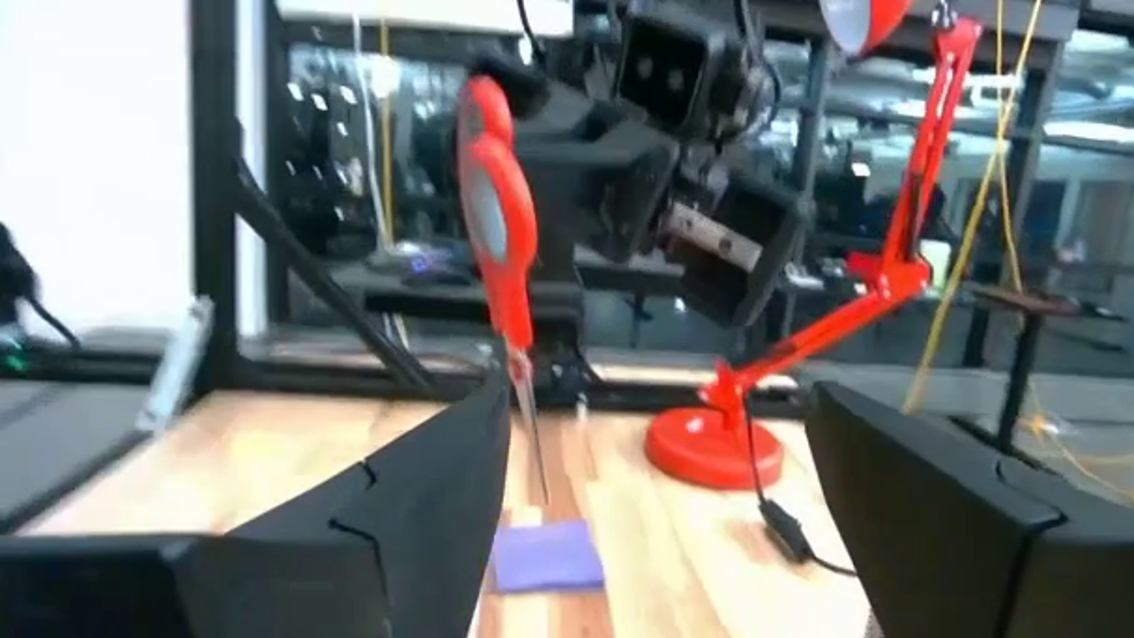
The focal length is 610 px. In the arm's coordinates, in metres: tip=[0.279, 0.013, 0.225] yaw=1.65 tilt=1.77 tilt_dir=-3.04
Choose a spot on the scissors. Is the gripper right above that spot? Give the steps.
Scissors: at (493, 184)
Going straight down, the gripper lands: below the picture
Offset right in the picture: about -0.049 m
Offset up in the picture: about 0.076 m
Picture right, in the arm's axes = (cos(yaw), sin(yaw)) = (cos(1.65), sin(1.65)) = (-0.079, 0.997)
Picture up, in the arm's axes = (-sin(yaw), cos(yaw)) = (-0.997, -0.079)
Move = offset right * picture right + offset up * picture up = -0.049 * (-0.079, 0.997) + 0.076 * (-0.997, -0.079) = (-0.072, -0.055) m
Goal = tip + move = (0.279, 0.013) + (-0.072, -0.055) = (0.207, -0.042) m
Length of the move = sqrt((-0.072)^2 + (-0.055)^2) = 0.091 m
Lined up (within 0.02 m)? 0.091 >= 0.02, so no
